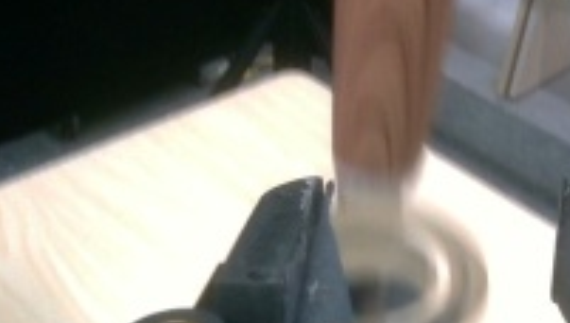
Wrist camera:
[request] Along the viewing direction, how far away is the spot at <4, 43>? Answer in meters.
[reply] 1.176
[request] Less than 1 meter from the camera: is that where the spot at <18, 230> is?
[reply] Yes.
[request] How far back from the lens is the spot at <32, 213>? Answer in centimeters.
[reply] 52.7
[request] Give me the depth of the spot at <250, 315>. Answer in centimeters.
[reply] 7.2
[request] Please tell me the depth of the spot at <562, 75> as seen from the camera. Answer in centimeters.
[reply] 169.4
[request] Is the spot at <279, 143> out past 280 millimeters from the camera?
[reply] Yes.
